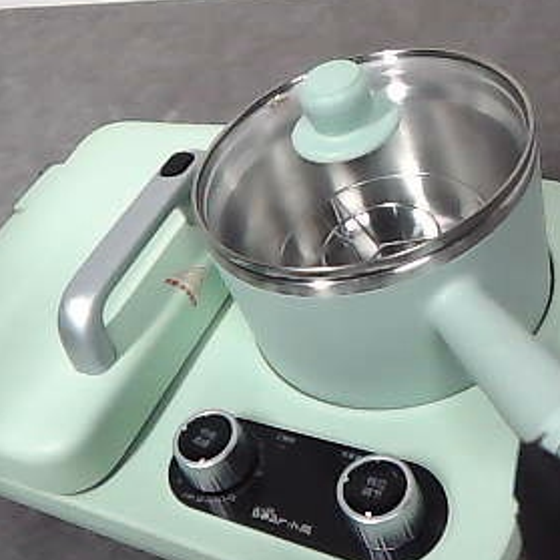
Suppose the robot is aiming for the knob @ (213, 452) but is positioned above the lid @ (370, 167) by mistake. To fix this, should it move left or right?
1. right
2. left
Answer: 2. left
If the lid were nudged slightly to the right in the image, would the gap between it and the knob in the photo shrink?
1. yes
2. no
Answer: 2. no
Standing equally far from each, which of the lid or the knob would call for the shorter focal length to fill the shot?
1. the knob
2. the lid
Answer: 2. the lid
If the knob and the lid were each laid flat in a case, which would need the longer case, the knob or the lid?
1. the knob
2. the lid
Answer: 2. the lid
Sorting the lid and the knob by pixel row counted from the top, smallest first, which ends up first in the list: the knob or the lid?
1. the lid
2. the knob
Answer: 1. the lid
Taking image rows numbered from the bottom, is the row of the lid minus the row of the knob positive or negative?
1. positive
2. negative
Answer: 1. positive
